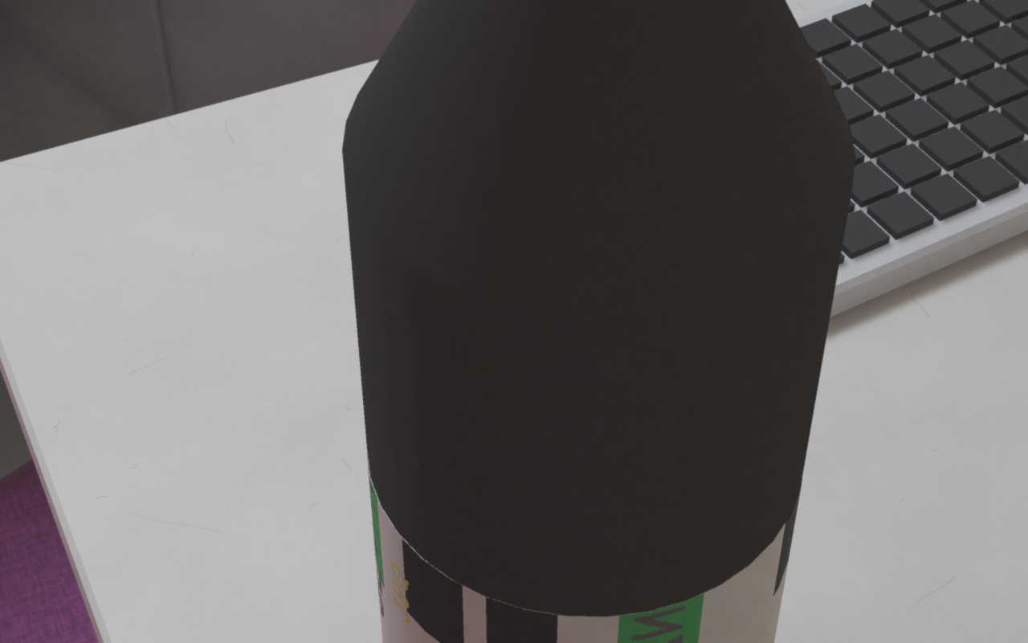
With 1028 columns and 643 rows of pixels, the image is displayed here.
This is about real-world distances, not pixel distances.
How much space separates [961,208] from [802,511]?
138 millimetres

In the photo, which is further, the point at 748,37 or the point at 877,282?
the point at 877,282

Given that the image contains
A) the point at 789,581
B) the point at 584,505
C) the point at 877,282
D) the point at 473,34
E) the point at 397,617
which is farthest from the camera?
the point at 877,282

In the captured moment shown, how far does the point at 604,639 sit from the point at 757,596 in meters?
0.036

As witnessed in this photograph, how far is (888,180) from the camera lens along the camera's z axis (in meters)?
0.640

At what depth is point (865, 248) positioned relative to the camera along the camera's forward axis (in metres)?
0.617

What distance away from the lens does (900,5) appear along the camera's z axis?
71.4cm

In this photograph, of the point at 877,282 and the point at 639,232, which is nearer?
the point at 639,232

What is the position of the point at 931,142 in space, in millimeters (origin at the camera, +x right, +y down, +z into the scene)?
(148, -63, 655)

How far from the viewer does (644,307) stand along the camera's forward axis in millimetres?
286

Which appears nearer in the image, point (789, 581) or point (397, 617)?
point (397, 617)

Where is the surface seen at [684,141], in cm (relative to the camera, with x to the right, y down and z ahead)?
(2.6, -2.7, 28.0)

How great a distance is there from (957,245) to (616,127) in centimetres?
37.5

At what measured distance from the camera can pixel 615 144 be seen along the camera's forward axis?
278 mm

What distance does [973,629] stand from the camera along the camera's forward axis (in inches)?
20.76

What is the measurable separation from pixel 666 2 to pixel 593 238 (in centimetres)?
3.7

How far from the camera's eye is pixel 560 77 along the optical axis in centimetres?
27.6

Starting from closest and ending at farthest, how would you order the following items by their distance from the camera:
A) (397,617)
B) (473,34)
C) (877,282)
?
(473,34)
(397,617)
(877,282)

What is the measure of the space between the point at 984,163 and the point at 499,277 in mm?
399

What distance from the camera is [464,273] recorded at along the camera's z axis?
0.290 metres

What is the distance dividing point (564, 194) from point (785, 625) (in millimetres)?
278

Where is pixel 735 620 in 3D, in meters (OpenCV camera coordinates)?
(0.043, 0.058, 0.360)

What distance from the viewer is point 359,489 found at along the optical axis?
1.850ft
